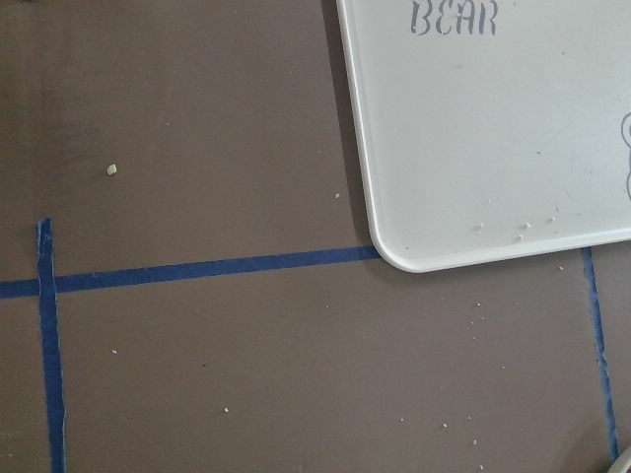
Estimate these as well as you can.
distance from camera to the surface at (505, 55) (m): 0.372
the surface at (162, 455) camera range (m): 0.275
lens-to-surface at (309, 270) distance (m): 0.311
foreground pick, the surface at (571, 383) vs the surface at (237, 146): surface at (237, 146)
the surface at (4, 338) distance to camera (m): 0.258
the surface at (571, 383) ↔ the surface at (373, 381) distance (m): 0.171
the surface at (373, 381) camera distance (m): 0.317
